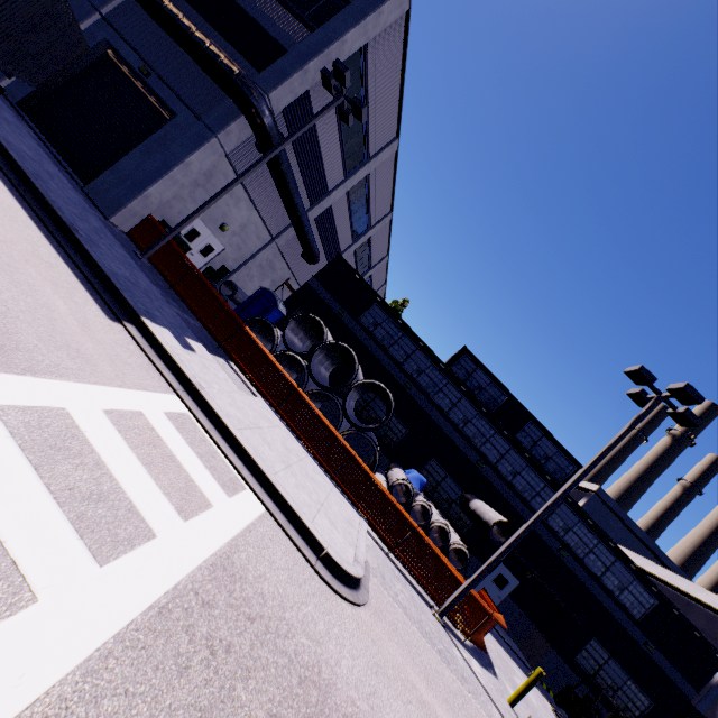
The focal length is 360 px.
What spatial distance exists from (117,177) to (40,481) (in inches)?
571

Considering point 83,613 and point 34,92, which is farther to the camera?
point 34,92

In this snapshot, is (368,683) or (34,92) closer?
(368,683)

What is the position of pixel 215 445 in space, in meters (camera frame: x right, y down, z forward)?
(-2.76, 1.68, 6.93)

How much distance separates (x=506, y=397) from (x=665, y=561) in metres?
31.1

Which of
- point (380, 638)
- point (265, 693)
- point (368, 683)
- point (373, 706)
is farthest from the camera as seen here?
point (380, 638)

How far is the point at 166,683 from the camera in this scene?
2.85 metres

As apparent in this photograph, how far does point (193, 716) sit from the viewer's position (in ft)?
9.32

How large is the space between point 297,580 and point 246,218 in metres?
17.4

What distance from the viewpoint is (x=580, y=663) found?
18.6 meters

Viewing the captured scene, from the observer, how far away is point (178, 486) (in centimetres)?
495

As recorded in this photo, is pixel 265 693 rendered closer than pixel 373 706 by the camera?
Yes

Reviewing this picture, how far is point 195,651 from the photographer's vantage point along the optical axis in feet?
10.8

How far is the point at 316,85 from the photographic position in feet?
49.9

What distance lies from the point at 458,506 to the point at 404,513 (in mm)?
9945

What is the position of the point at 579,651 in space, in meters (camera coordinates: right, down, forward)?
(11.39, 15.10, 18.55)

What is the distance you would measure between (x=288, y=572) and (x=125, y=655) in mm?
3235

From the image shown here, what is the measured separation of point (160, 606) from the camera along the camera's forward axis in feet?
10.9

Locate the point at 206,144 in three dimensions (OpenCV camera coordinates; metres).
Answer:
(-5.71, -8.07, 13.49)

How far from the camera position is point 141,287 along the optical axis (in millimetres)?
9750

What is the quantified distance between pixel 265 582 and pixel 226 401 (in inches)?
180

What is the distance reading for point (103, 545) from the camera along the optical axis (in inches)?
130

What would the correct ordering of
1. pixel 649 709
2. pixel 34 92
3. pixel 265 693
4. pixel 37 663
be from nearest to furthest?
pixel 37 663 < pixel 265 693 < pixel 34 92 < pixel 649 709
